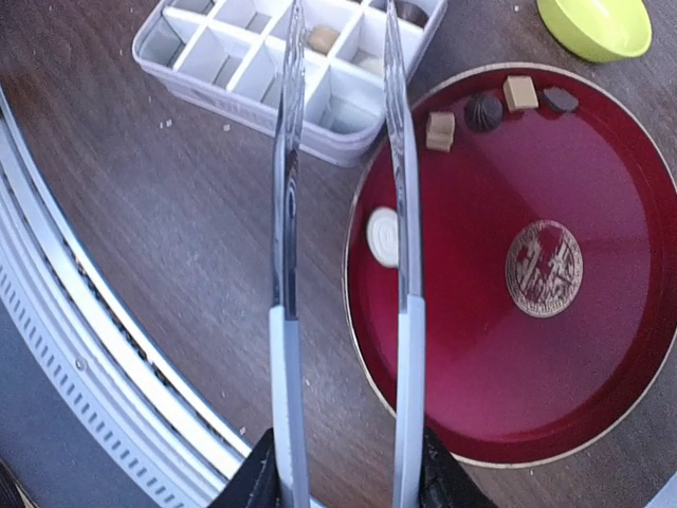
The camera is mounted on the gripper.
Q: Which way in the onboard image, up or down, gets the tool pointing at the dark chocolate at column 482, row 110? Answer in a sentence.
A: Go up to aim at the dark chocolate at column 482, row 110.
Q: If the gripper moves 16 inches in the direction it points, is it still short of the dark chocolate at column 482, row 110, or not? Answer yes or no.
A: No
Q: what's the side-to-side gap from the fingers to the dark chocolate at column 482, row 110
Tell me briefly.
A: Just about 3.7 inches to the right.
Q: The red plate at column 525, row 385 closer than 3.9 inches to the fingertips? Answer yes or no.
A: No
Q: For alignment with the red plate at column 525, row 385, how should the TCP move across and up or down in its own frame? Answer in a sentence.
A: It's 5.4 inches to the right and 4.1 inches down in the gripper's frame.
